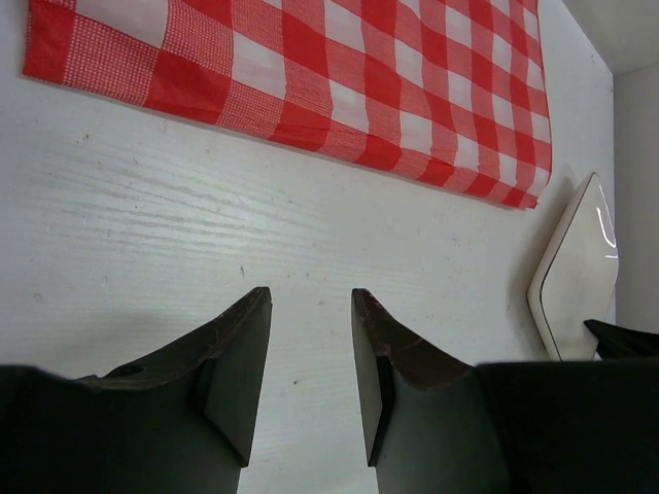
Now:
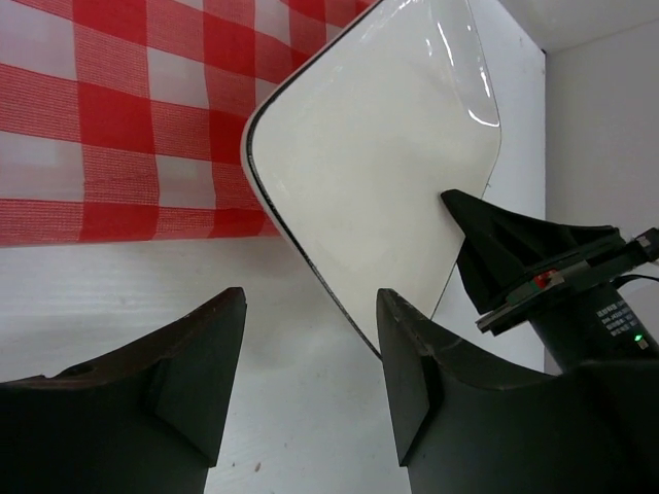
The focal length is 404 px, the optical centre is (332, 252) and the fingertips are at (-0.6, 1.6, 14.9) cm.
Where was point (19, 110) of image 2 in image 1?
[247, 22]
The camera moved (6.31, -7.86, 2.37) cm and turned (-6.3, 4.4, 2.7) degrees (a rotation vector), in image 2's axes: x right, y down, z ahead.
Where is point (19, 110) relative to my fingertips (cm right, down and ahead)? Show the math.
Match in image 1: (247, 22)
Lens distortion: small
Without the rotation = (247, 22) rotated by (6.3, -4.4, -2.7) degrees = (193, -41)
Shift in x = 193 - 19 = 174 px
Pixels from centre = 193 - 332 = -139 px
Depth = (focal length * move right - pixels from centre * move ahead) / shift = (404 * 6.31 - (-139) * 2.37) / 174 = (2549.24 - (-329.43)) / 174 = 2878.67 / 174 = 16.5 cm
Right of the camera ≈ -12.9 cm
Down from the camera ≈ -5.9 cm
From the fingertips = (right, down, depth) - fingertips = (-12.9, -5.9, 16.5) - (-0.6, 1.6, 14.9) = (-12.3, -7.5, 1.6) cm
If I closed now, would that point be between the fingertips? no
